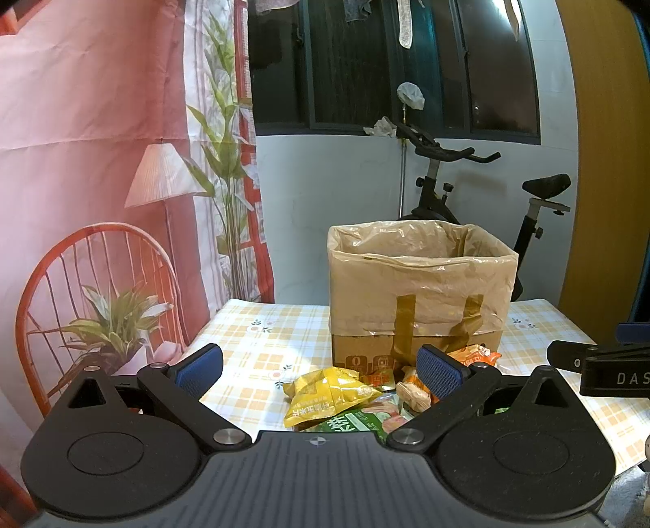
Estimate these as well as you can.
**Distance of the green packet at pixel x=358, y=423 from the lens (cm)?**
That's 31.9 centimetres.

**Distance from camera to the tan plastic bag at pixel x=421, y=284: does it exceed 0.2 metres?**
yes

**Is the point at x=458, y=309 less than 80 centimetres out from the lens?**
yes

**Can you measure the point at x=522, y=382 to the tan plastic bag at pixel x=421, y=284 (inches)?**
Estimated: 13.9 inches.

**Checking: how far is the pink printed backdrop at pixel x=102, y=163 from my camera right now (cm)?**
The depth is 38.1 centimetres.

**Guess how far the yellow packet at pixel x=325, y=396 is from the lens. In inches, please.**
I'd say 14.6 inches.

